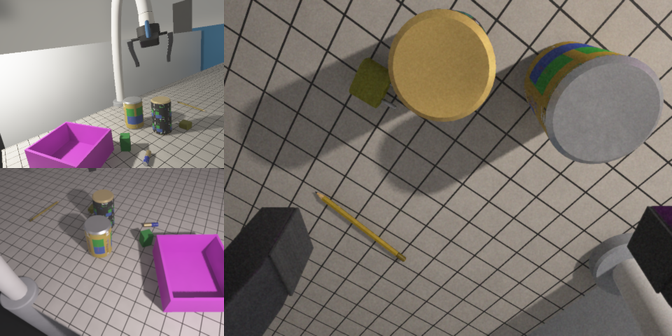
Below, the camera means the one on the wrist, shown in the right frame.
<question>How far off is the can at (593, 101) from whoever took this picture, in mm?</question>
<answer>Approximately 194 millimeters</answer>
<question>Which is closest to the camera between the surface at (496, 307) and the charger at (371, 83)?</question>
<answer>The charger at (371, 83)</answer>
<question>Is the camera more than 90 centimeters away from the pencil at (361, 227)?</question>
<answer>No</answer>
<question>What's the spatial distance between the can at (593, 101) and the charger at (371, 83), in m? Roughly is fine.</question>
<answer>Approximately 0.19 meters</answer>
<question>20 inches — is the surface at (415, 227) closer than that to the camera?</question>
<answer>Yes</answer>
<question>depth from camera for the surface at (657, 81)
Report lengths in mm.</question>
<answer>Approximately 187 millimeters</answer>
